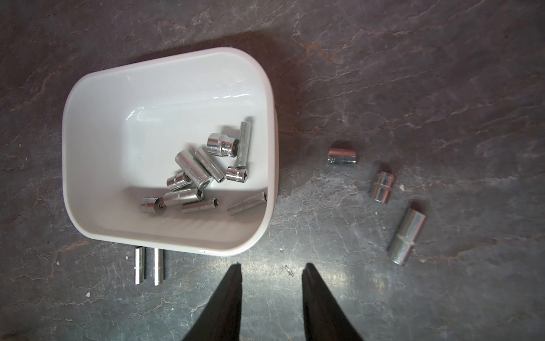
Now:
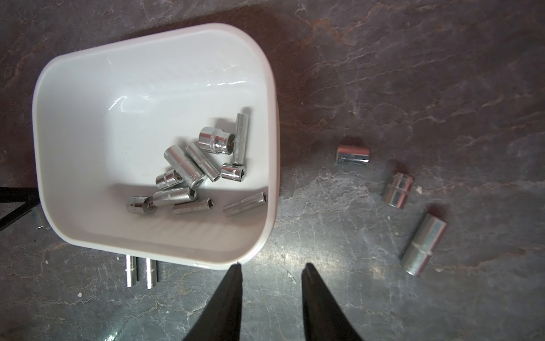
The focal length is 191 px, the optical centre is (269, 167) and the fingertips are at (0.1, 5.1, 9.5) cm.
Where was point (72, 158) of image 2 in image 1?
[92, 162]
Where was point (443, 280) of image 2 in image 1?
[427, 270]
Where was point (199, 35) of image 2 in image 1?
[210, 57]
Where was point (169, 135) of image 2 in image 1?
[179, 142]
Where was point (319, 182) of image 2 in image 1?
[313, 182]
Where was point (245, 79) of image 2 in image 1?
[248, 93]
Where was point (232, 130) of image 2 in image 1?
[236, 136]
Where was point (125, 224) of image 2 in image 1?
[137, 221]
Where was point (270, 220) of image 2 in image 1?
[269, 210]
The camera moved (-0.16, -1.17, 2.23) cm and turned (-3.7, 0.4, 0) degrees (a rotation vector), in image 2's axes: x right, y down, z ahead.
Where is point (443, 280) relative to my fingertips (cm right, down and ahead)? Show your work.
Same point in image 1: (427, 270)
Lens distortion: small
Corrected for the turn = (427, 270) rotated by (3.7, -0.4, 0) degrees = (420, 254)
Disparity in y = 254 - 280 = -26 px
Pixels from centre = 254 - 167 = 87 px
Depth = (focal length · move down - pixels from centre · move ahead) / disparity = (191 · (-1.17) - 87 · 2.23) / (-26) = (-223.47 - 194.01) / (-26) = -417.48 / (-26) = 16.1 cm
Right of the camera ≈ 14.8 cm
Down from the camera ≈ 9.0 cm
Offset = (right, down, depth) - fingertips = (14.8, 9.0, 16.1) - (0.1, 5.1, 9.5) = (14.7, 3.9, 6.6) cm
Would closing now pinch that exact spot? no
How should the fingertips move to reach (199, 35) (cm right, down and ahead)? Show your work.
Same point in image 1: (210, 57)
Lens distortion: small
Corrected for the turn = (210, 57) rotated by (3.7, -0.4, 0) degrees = (206, 40)
Disparity in x = 206 - 199 = 7 px, too small to triangulate
Depth ≈ 13.3 cm
Right of the camera ≈ -4.8 cm
Down from the camera ≈ -8.5 cm
Offset = (right, down, depth) - fingertips = (-4.8, -8.5, 13.3) - (0.1, 5.1, 9.5) = (-4.9, -13.6, 3.8) cm
Would closing now pinch that exact spot? no
